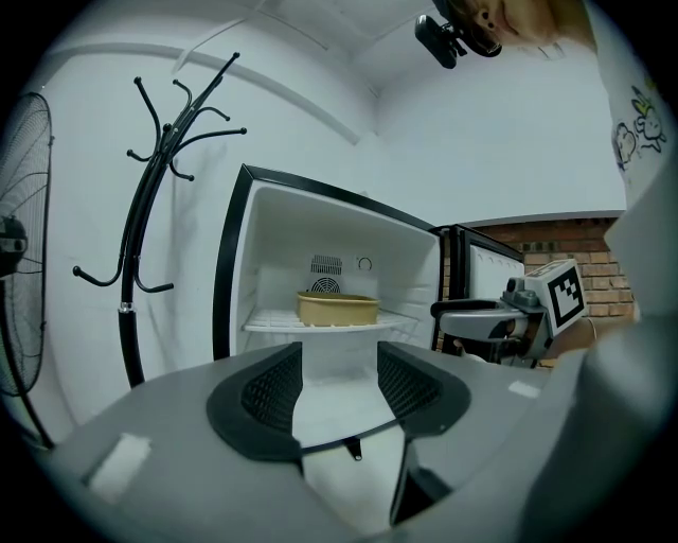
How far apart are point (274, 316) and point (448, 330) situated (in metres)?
0.28

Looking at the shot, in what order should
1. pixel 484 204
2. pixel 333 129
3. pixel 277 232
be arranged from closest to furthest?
pixel 277 232
pixel 484 204
pixel 333 129

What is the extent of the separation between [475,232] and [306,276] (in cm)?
42.7

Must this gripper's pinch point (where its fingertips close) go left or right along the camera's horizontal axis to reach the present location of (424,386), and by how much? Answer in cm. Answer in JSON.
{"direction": "right", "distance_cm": 2.7}

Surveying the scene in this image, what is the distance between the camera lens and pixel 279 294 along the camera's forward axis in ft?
1.25

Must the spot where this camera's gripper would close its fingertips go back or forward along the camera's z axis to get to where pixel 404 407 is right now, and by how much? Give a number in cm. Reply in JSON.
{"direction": "back", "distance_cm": 4.8}

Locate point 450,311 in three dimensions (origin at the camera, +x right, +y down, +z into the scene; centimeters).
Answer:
(13.4, 5.1, 16.9)

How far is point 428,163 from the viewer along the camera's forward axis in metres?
0.76

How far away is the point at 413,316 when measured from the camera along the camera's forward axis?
362mm

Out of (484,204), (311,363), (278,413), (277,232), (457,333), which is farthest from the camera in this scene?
(484,204)

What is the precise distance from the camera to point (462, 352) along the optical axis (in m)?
0.27

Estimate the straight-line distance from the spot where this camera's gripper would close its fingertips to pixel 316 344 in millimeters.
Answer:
349

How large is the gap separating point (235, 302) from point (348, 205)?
0.21 meters

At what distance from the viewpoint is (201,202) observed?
18.09 inches

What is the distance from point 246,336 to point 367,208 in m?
0.28

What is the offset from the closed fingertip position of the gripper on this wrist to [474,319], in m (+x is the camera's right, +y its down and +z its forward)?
(0.137, 0.002, 0.030)

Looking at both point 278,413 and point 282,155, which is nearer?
point 278,413

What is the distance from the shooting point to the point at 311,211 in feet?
0.83

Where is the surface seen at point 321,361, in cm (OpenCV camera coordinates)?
(-5.4, 26.1, 41.5)

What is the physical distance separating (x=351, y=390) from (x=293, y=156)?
983 mm

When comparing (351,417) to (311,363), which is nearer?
(351,417)

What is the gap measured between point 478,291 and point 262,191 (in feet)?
1.50

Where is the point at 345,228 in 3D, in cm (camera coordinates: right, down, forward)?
(1.1, -8.3, 32.0)

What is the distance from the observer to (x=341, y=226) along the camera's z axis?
1.023ft

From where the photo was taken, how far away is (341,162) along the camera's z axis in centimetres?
86.3

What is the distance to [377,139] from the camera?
1.03m

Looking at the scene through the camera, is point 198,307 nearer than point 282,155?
Yes
